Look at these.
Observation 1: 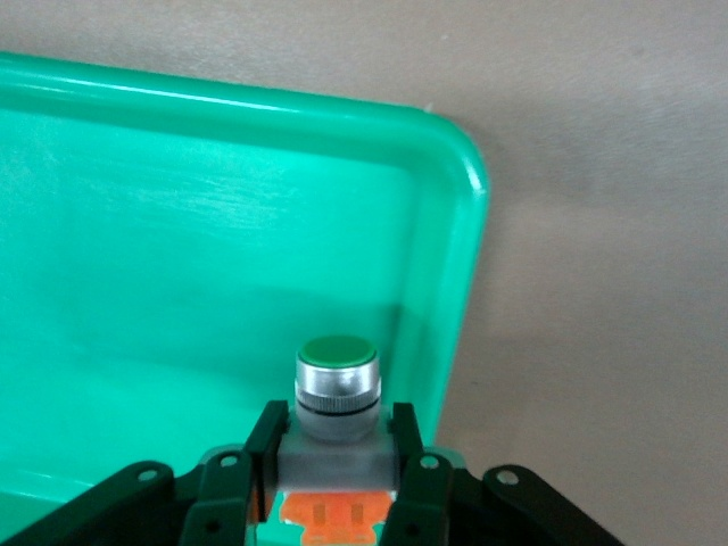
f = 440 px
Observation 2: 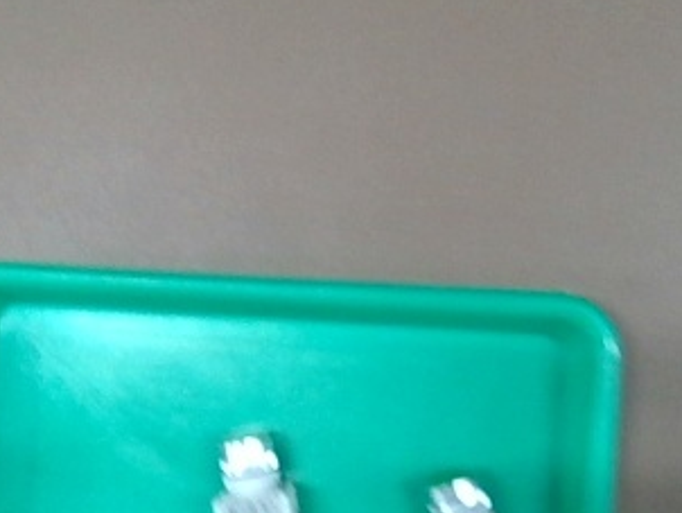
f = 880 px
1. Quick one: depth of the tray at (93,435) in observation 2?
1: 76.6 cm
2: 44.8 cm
2: 44.8 cm
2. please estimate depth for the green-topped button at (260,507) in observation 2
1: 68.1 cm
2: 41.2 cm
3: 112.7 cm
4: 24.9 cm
2: 41.2 cm
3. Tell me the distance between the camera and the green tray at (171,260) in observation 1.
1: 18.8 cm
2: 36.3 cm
1: 18.8 cm
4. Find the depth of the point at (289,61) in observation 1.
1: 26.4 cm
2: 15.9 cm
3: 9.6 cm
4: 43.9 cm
2: 15.9 cm
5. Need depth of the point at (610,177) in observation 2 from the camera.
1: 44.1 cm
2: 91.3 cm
1: 44.1 cm
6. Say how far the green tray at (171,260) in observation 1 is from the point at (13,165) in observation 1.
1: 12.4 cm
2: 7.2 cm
2: 7.2 cm
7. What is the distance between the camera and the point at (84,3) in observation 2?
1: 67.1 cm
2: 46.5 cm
2: 46.5 cm
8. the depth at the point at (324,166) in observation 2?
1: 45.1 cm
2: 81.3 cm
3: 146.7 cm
1: 45.1 cm
